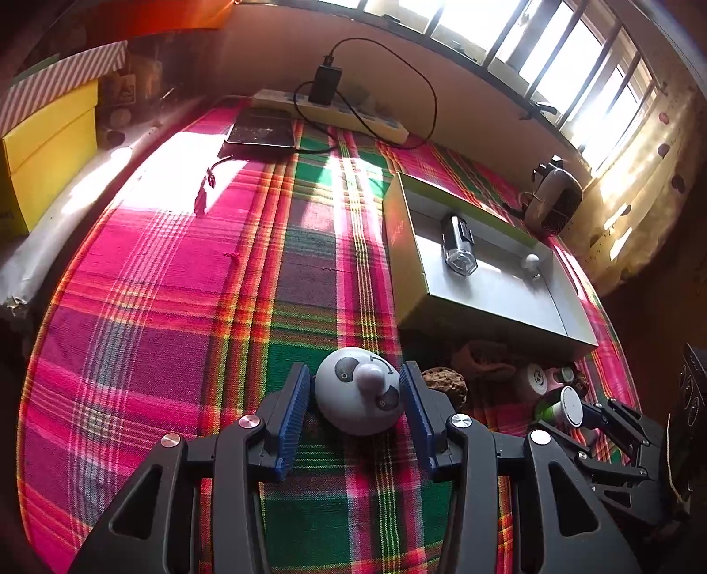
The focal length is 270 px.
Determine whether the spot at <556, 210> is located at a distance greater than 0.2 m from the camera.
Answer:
yep
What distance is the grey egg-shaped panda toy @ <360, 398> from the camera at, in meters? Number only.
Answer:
0.114
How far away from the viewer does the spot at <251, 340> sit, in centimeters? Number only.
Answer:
13.2
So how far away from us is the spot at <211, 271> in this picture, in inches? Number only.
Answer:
5.8
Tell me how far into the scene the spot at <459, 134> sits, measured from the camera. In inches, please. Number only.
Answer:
19.4
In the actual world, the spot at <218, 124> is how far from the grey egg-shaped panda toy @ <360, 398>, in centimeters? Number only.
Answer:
35.1
